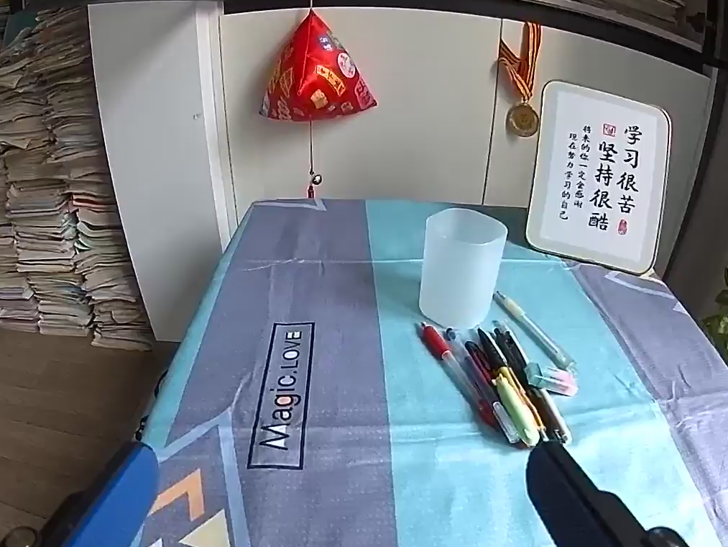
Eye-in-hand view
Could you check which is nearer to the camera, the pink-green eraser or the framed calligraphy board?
pink-green eraser
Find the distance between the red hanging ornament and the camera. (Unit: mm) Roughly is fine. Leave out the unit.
609
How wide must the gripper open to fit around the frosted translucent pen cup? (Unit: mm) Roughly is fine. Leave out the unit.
74
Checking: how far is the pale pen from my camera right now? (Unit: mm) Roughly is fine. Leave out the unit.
412
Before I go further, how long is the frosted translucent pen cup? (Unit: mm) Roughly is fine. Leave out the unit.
121
